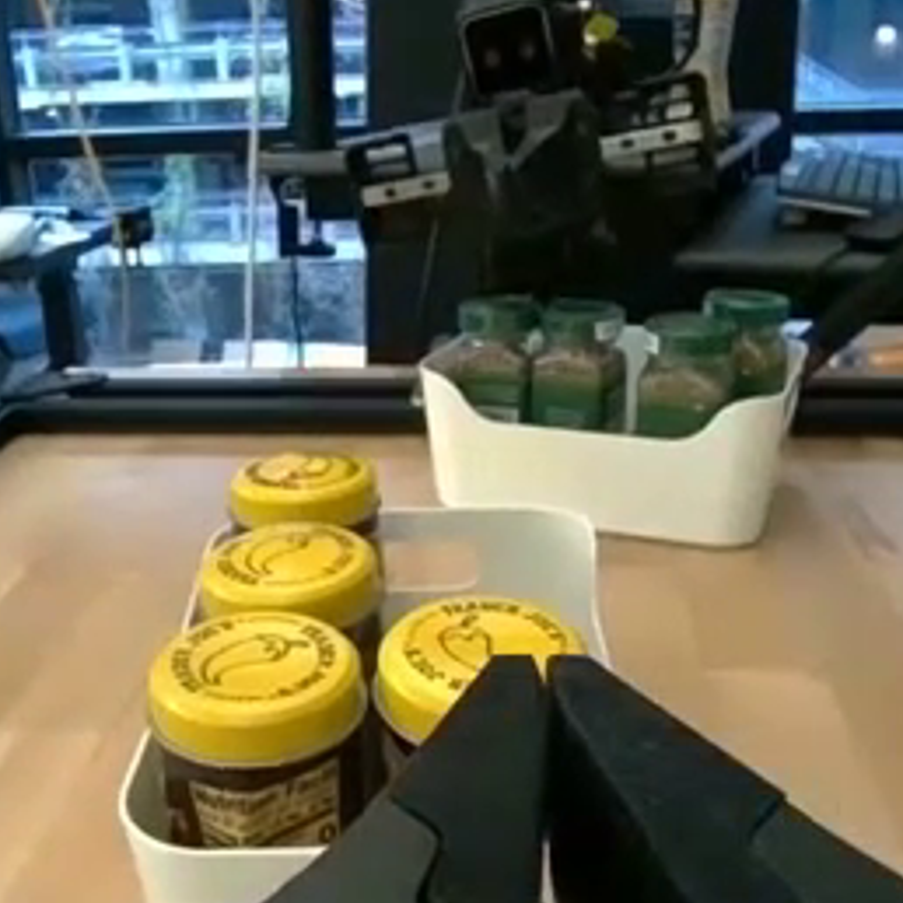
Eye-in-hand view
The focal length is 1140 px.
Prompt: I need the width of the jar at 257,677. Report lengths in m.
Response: about 0.046m

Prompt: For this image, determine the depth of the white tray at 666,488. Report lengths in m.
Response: about 0.578m

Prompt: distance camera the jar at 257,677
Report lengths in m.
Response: about 0.256m

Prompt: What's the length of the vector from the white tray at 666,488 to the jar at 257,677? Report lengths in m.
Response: about 0.367m

